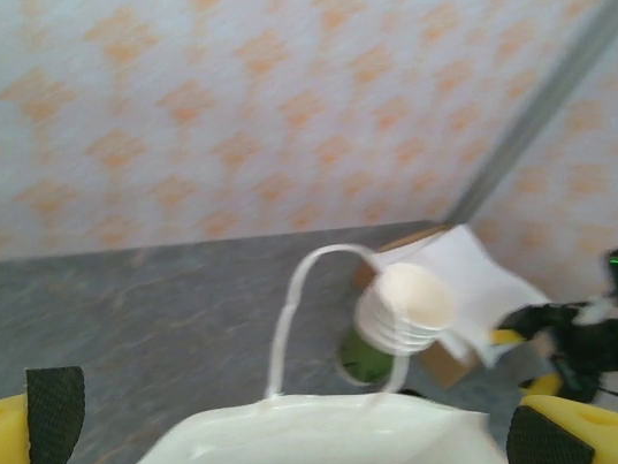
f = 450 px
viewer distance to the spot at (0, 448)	7.0cm
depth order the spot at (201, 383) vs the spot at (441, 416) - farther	The spot at (201, 383)
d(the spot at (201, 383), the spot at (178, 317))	9.3cm
